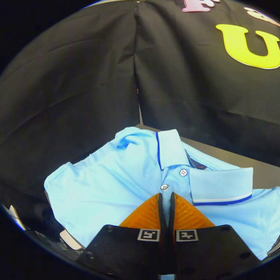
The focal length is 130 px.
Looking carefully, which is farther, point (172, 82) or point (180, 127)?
point (180, 127)

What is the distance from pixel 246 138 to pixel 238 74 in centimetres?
36.6

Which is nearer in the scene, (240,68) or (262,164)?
(262,164)

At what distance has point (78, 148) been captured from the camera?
67.3 cm

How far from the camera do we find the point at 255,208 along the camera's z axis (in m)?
0.082

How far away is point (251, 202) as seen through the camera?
0.301 feet

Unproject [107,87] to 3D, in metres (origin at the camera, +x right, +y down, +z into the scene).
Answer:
(-0.190, -0.317, 0.614)

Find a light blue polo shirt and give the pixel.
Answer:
(112, 186)

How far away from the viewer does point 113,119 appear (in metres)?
0.713

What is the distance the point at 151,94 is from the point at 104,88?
10.57 inches

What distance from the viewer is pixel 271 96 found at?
28.4 cm

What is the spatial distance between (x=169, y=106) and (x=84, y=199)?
0.670 metres

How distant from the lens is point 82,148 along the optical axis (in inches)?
27.07

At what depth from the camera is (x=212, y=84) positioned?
476mm

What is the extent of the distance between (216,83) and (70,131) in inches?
30.40

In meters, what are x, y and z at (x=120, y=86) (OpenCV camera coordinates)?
(-0.121, -0.335, 0.645)

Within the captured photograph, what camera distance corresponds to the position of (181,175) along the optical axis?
6.18 inches

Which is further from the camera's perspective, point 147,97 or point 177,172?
point 147,97
